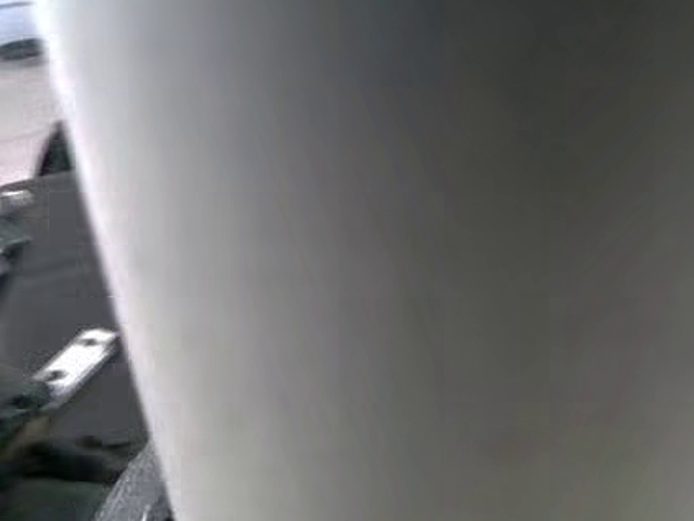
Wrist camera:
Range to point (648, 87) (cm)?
4.1

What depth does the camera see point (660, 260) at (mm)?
45

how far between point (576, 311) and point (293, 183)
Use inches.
0.8

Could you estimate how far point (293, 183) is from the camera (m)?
0.043

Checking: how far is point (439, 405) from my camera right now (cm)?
4.9

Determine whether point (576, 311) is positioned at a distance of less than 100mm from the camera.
yes

